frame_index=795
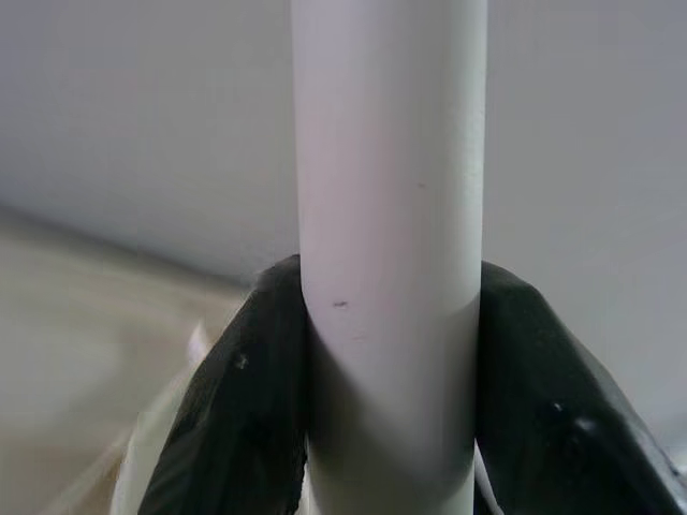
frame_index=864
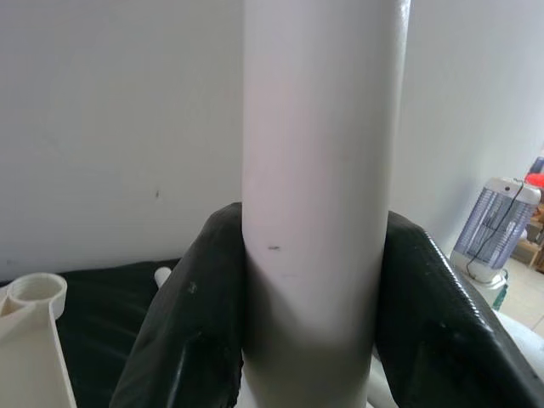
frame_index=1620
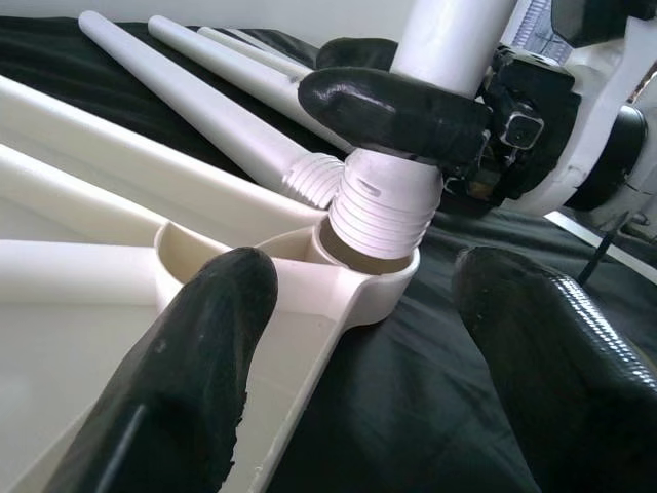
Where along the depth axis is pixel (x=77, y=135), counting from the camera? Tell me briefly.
254 millimetres, roughly.
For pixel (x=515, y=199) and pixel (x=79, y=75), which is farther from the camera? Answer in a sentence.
Pixel (x=79, y=75) is deeper.
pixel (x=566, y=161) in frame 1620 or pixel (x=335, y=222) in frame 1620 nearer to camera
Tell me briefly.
Pixel (x=566, y=161) in frame 1620.
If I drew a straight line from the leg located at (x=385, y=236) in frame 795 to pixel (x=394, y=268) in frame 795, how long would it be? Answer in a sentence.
It's about 5 millimetres.
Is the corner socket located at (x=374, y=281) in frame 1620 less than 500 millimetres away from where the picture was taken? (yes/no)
yes
